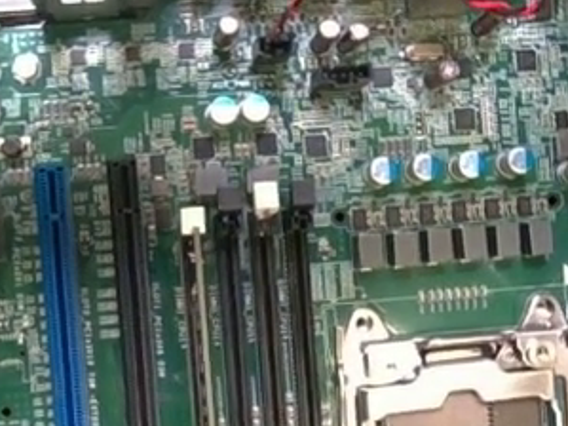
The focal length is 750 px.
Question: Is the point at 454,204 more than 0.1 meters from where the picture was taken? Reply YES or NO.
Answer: YES

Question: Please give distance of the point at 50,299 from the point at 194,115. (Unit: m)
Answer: 0.069 meters

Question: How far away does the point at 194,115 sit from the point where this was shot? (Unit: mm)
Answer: 223 millimeters

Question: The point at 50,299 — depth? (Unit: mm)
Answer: 202 millimeters

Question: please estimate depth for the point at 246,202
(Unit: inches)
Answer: 8.7 inches

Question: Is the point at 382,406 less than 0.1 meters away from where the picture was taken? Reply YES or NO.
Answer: NO

